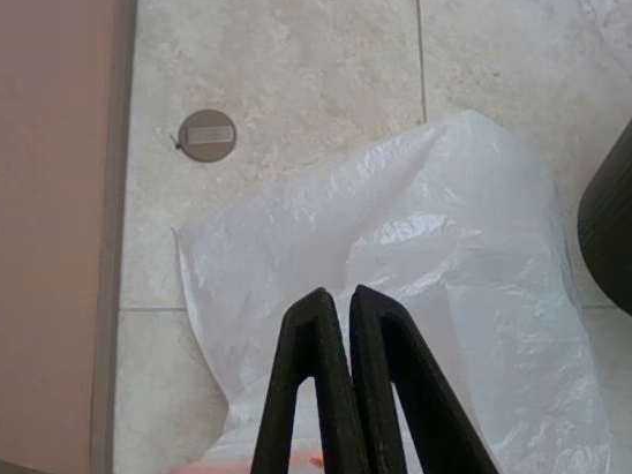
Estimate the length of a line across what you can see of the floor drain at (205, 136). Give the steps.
Physical size ≈ 5.8 cm
Edges: (179, 136), (235, 136)
Size in the image = 235 - 179 = 56 px
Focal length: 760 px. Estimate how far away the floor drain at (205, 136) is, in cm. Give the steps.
Depth = focal length × physical size / size in the image = 760 × 5.8 / 56 = 78.7 cm
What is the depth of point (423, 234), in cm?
57.8
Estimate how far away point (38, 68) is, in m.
0.51
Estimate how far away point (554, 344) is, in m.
0.58
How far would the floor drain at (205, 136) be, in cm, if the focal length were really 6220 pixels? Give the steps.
Depth = focal length × physical size / size in the image = 6220 × 5.8 / 56 = 644.2 cm
